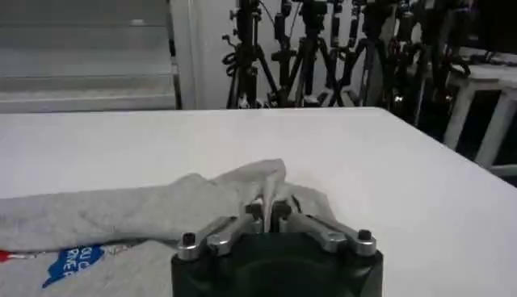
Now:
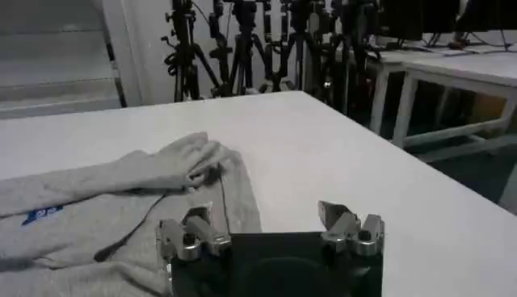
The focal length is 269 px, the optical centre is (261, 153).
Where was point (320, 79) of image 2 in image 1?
[389, 92]
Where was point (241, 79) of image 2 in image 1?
[300, 85]
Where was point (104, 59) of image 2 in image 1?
[166, 54]
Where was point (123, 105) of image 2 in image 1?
[178, 104]
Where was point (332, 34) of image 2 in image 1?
[406, 42]
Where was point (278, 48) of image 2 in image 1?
[343, 54]
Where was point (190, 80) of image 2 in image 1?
[247, 82]
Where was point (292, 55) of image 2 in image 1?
[360, 63]
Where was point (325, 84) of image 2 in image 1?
[397, 98]
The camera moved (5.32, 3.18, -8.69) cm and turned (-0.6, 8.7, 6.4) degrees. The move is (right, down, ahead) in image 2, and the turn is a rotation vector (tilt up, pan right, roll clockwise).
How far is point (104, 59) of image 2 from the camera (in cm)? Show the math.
Match in image 1: (166, 54)
Lens distortion: small
Corrected for the turn = (166, 54) rotated by (0.6, -8.7, -6.4) degrees = (105, 58)
Disparity in x = 105 - 104 = 1 px, too small to triangulate
Depth ≈ 120.0 cm
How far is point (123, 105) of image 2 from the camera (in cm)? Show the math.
Match in image 1: (178, 104)
Lens distortion: small
Corrected for the turn = (178, 104) rotated by (0.6, -8.7, -6.4) degrees = (125, 110)
Disparity in y = 110 - 105 = 5 px, too small to triangulate
Depth ≈ 88.0 cm
